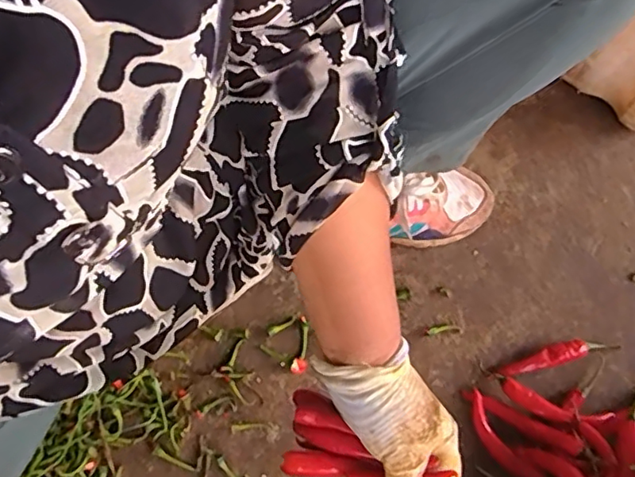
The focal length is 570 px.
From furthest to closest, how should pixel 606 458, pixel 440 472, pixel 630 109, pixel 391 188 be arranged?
1. pixel 630 109
2. pixel 606 458
3. pixel 440 472
4. pixel 391 188

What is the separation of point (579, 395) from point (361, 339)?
12.31 inches

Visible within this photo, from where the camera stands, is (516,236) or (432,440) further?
(516,236)

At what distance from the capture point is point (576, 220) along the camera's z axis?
24.09 inches

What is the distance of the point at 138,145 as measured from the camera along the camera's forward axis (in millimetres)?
184

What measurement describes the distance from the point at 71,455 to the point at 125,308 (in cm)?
28.8

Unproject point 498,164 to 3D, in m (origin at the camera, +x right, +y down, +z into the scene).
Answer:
(0.205, -0.084, 0.639)

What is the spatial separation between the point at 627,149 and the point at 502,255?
0.19 meters

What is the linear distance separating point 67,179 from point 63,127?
0.02 m

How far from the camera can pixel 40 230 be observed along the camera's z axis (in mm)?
182

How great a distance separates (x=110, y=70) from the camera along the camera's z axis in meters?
0.16

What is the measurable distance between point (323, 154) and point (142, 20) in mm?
159

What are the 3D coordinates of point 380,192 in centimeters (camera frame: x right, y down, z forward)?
(3.7, -2.7, 33.7)

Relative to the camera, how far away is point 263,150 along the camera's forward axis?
0.32 metres

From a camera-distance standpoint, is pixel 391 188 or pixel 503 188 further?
pixel 503 188

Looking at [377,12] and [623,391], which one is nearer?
[377,12]

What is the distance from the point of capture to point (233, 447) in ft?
1.84

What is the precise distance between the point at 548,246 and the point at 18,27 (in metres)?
0.57

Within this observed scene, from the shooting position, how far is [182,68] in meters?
0.18

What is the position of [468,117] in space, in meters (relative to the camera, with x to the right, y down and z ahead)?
(0.106, -0.085, 0.398)

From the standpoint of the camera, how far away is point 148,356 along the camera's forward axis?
0.44m

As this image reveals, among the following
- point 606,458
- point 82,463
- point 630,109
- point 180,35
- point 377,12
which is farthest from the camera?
point 630,109

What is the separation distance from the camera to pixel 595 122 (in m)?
0.65
